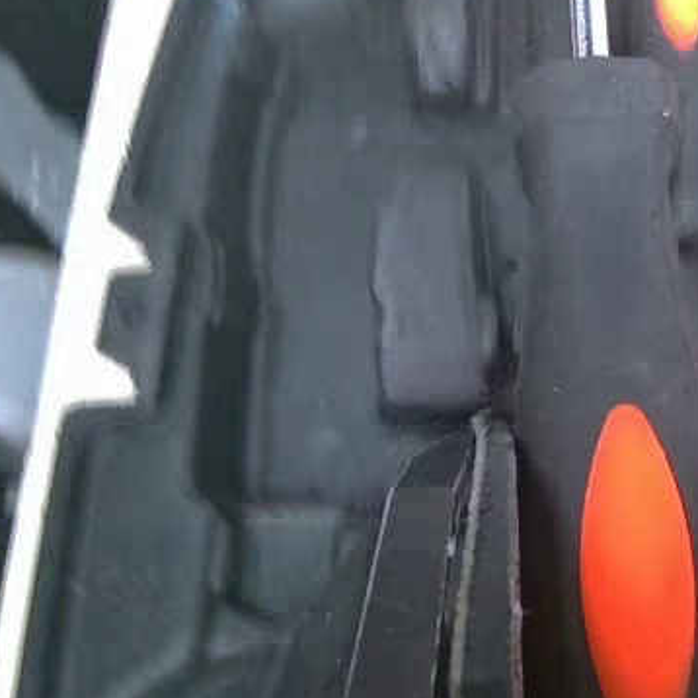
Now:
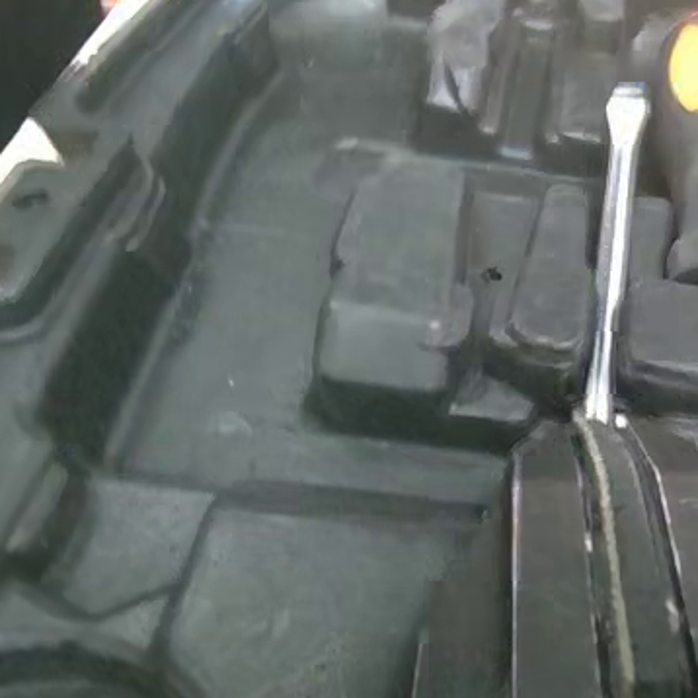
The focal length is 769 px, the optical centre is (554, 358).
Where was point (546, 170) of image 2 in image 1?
hidden
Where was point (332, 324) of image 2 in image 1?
[386, 361]
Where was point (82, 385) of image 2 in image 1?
[217, 445]
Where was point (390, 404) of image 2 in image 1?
[447, 417]
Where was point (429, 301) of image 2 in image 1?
[460, 324]
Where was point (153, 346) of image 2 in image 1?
[255, 389]
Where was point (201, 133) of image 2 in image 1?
[234, 174]
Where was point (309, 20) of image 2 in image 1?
out of view
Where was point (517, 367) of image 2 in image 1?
hidden
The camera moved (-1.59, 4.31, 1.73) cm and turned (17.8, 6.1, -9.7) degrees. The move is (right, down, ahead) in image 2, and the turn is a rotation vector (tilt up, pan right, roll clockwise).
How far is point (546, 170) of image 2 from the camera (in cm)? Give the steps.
In image 1: hidden, so can't triangulate
Depth by eye ≈ 16.9 cm
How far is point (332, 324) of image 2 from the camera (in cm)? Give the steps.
In image 1: (386, 361)
Lens distortion: small
With the camera's turn undone = (386, 361) rotated by (-17.8, -6.1, 9.7) degrees = (268, 572)
Shift in y = 572 - 324 = 248 px
Pixels from centre = 572 - 358 = 214 px
Depth = (focal length * move down - pixels from centre * move ahead) / shift = (769 * 4.31 - 214 * 1.73) / 248 = (3314.39 - 370.22) / 248 = 2944.17 / 248 = 11.9 cm
